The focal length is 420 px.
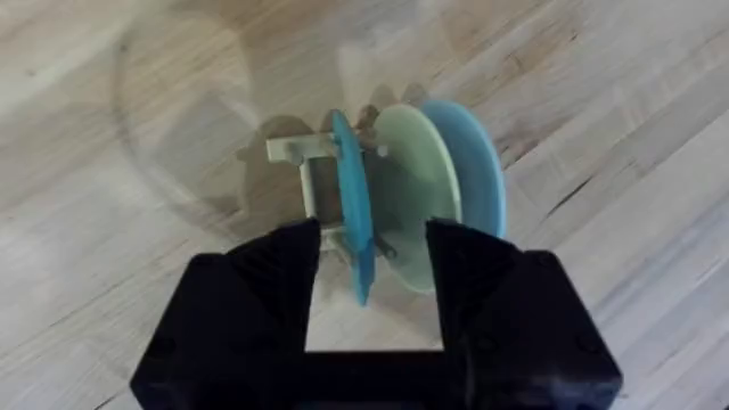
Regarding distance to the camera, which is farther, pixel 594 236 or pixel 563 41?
pixel 594 236

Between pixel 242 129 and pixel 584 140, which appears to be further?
pixel 584 140

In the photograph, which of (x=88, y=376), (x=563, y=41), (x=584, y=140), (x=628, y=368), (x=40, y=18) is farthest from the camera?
(x=628, y=368)

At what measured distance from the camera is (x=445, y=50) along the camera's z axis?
1.017 ft

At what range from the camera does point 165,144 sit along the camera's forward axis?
0.275 m

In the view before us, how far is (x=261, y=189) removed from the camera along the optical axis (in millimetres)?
297

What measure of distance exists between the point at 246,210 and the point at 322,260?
69 mm

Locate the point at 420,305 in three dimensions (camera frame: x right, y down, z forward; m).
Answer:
(0.043, 0.090, 0.349)

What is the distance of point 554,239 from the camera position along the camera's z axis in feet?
1.217

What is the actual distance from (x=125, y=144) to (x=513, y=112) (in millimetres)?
283

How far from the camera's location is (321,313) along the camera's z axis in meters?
0.329

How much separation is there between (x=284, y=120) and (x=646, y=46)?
0.313 meters

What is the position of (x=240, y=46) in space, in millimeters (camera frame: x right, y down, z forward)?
(-84, -100, 273)

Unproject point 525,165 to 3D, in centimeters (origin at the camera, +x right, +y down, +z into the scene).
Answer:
(13.1, -2.8, 34.8)

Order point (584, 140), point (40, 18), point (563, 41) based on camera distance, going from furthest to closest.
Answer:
point (584, 140) > point (563, 41) > point (40, 18)

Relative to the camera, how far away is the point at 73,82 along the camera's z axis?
0.254 meters

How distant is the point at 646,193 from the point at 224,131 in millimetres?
373

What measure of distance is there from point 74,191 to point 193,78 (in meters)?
0.106

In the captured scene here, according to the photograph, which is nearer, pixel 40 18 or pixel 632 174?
pixel 40 18

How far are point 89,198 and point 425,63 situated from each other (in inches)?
9.75

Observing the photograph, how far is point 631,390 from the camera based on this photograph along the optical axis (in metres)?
0.432

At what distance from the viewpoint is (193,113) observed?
275 millimetres

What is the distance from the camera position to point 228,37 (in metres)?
0.270
